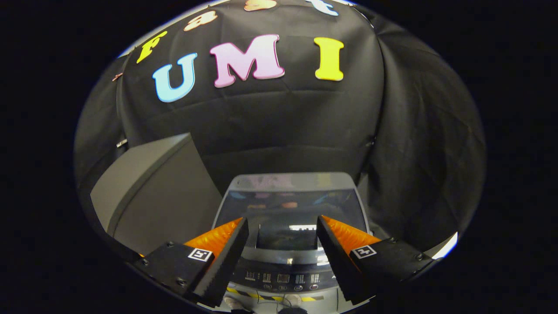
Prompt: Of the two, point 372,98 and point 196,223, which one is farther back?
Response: point 372,98

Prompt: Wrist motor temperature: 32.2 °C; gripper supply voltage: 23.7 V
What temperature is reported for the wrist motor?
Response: 32.2 °C

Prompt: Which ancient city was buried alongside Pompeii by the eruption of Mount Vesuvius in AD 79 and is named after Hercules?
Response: Herculaneum

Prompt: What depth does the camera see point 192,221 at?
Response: about 257 mm

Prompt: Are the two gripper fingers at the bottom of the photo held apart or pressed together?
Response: The two gripper fingers are held apart.

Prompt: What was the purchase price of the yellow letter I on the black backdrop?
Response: The photo does not show what the yellow letter I cost, so its price cannot be determined.

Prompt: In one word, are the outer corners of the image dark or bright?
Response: Dark

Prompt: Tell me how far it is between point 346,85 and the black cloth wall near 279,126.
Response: about 471 mm

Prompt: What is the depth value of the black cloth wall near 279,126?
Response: about 757 mm

